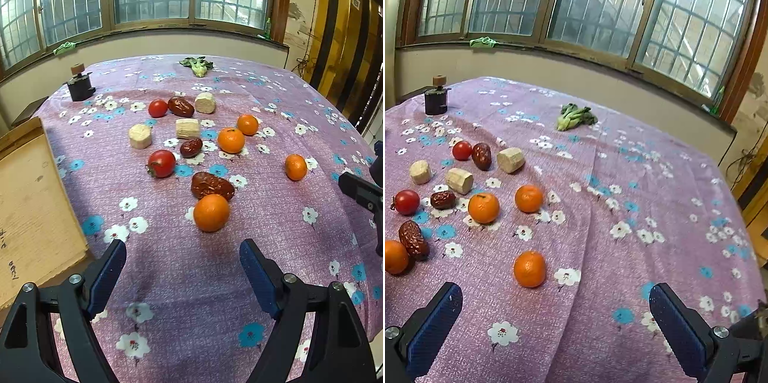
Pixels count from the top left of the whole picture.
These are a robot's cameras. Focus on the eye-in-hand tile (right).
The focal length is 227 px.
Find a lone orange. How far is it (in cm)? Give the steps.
Position in the image: (529, 269)
Endpoints: (528, 287), (531, 250)
Apparent span = √((531 − 528)² + (287 − 250)²) = 37 px
Real span ≈ 3.4 cm
Depth = focal length × real span ÷ apparent span = 227 × 3.4 ÷ 37 = 20.9 cm
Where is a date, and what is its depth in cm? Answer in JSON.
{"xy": [414, 240], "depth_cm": 18.7}
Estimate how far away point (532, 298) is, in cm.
20.1
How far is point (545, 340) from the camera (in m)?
0.170
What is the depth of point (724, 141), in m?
1.059
